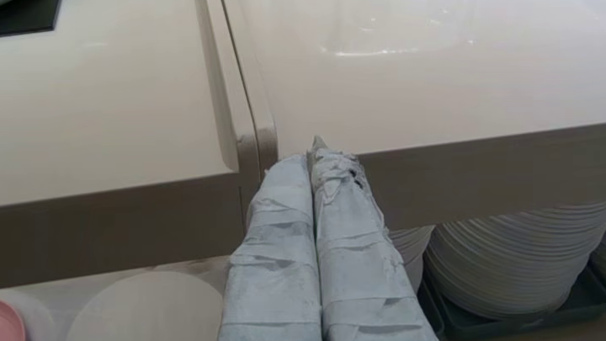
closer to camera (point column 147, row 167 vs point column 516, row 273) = point column 147, row 167
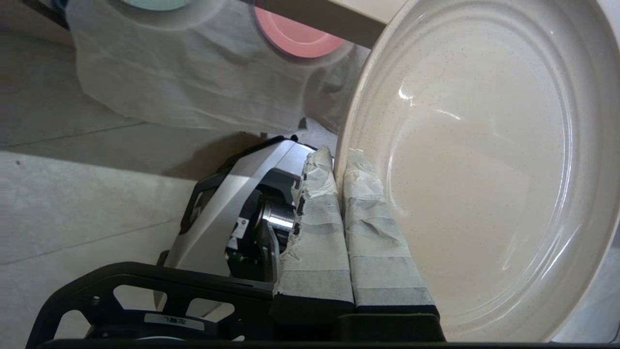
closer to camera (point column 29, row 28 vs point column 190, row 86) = point column 190, row 86
